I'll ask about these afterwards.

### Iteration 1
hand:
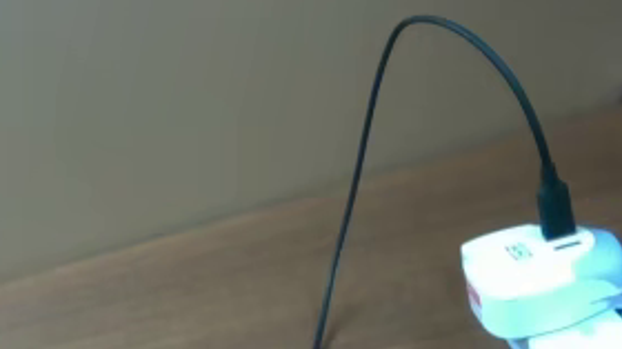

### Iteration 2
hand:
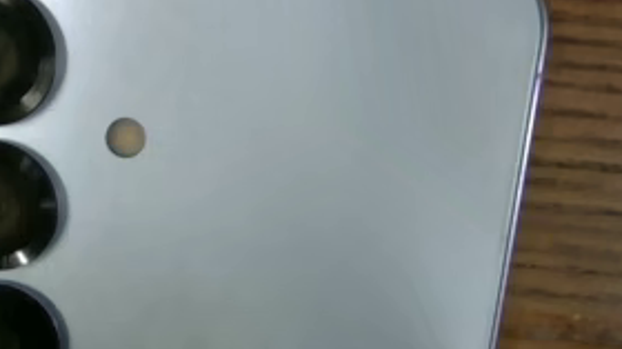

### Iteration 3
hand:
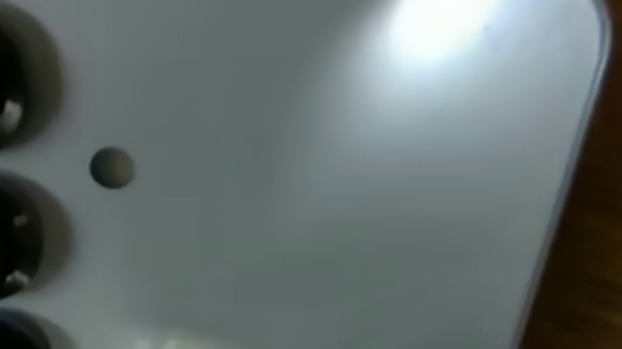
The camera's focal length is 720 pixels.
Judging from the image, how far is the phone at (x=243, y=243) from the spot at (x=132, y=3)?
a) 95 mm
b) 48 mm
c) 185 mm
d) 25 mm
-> d)
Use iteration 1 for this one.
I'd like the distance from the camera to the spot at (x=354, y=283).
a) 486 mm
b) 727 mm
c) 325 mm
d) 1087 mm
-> a)
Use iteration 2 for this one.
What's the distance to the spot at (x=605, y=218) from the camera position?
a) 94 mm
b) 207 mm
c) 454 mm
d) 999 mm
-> a)
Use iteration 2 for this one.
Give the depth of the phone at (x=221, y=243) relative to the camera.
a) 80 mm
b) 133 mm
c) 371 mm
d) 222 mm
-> a)
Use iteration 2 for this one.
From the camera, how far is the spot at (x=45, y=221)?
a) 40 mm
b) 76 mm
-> b)
